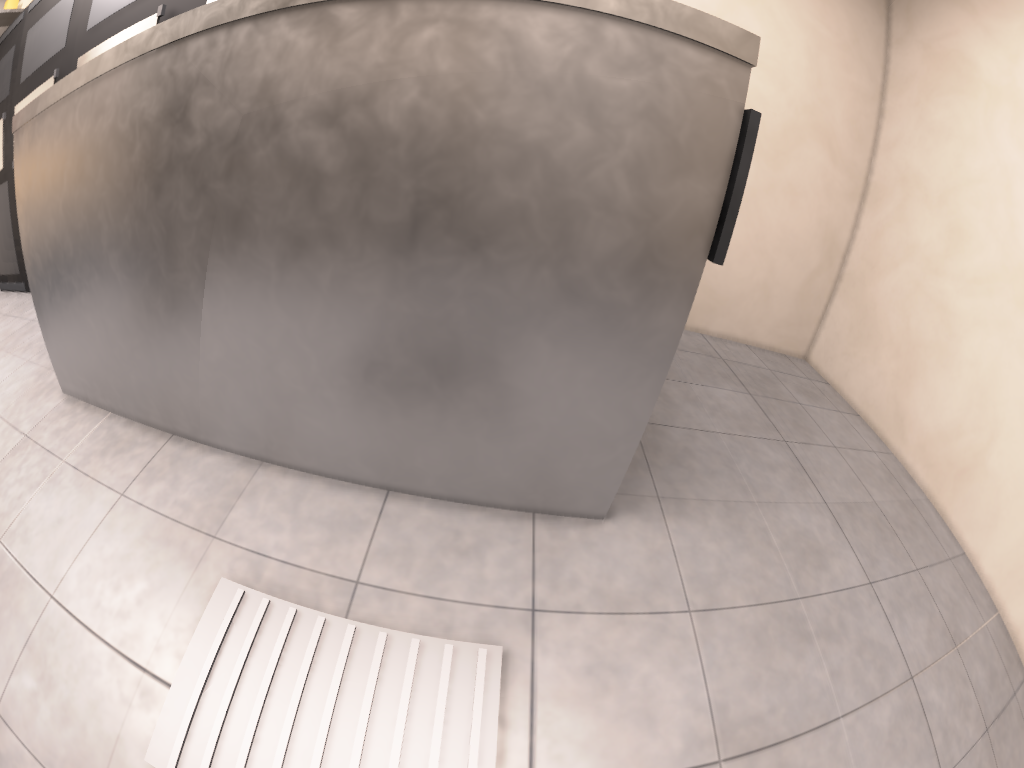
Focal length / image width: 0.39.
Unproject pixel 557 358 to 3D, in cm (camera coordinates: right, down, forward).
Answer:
(6.8, -3.8, 59.4)

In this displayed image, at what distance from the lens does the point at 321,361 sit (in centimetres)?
61.2

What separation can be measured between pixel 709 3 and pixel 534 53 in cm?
167.0

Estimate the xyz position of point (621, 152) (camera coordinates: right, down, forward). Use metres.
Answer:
(0.139, -0.294, 0.434)

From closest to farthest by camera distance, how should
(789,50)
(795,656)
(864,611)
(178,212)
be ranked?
(178,212), (795,656), (864,611), (789,50)

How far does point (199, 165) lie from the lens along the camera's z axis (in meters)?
0.428

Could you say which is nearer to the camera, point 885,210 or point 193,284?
point 193,284

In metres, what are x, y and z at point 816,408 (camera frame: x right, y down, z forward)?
(1.356, 0.109, 1.411)

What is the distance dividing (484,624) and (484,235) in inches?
23.01

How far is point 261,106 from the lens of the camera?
392 mm

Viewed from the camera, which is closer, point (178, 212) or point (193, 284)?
point (178, 212)

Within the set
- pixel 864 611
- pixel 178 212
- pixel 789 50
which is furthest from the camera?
pixel 789 50

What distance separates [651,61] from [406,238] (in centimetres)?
40.6

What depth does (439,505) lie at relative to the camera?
2.488 ft

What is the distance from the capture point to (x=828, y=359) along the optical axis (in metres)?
1.724

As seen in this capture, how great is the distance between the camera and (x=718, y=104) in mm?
383

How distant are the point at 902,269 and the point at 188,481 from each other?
271.0cm

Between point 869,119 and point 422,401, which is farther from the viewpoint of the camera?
point 869,119

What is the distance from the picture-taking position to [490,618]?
568 millimetres

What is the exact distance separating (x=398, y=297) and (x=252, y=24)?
50.7cm

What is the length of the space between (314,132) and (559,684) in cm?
87.0

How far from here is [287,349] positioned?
1.974 ft

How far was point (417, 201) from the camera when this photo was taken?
18.82 inches
